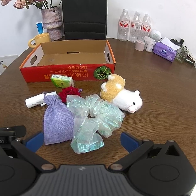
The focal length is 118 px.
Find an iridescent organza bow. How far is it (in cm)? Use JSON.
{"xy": [93, 119], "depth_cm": 25.2}
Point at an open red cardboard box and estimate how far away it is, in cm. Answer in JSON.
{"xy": [66, 73], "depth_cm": 37.8}
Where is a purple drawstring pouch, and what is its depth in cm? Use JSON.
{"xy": [57, 116], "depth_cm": 28.0}
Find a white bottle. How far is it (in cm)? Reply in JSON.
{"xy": [35, 101], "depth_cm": 32.4}
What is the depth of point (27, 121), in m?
0.309
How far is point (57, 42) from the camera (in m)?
0.501
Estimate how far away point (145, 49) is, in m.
0.572
